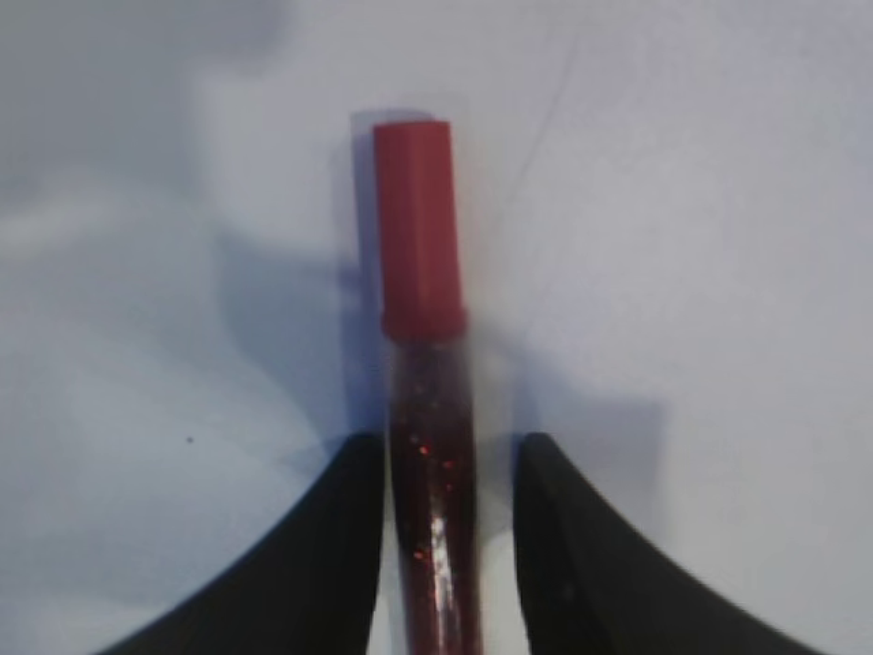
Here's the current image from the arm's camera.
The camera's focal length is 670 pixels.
Distance of the red glitter glue tube located at (431, 446) from the gripper fingertips? Reply in plain English.

My estimate: 0.6 inches.

